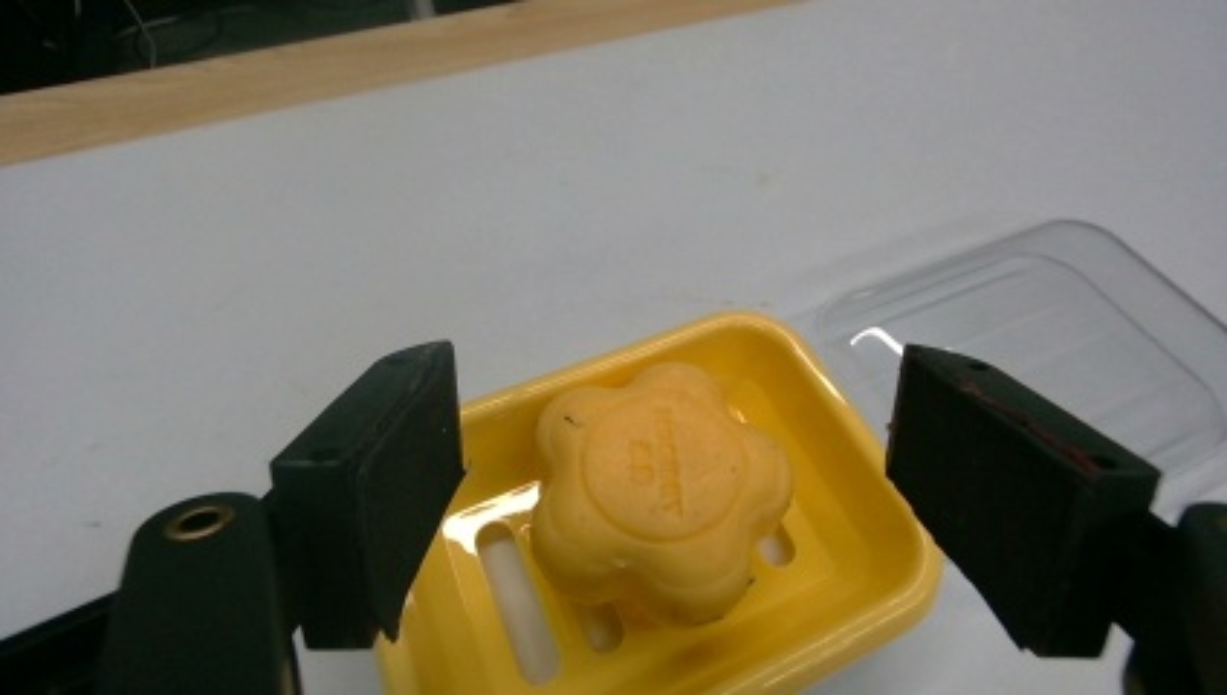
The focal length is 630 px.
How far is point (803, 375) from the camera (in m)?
0.175
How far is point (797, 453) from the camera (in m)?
0.181
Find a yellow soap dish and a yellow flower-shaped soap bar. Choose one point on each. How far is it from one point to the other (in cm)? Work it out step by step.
Yellow soap dish: pixel (496, 638), depth ~ 15.8 cm
Yellow flower-shaped soap bar: pixel (667, 482), depth ~ 14.3 cm
Difference across the image ~ 6.0 cm
Depth difference = 15.8 - 14.3 = 1.5 cm
Straight-line distance = sqrt(difference across the image**2 + depth difference**2) = sqrt(6.0**2 + 1.5**2) = 6.2 cm
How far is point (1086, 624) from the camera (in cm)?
6.6
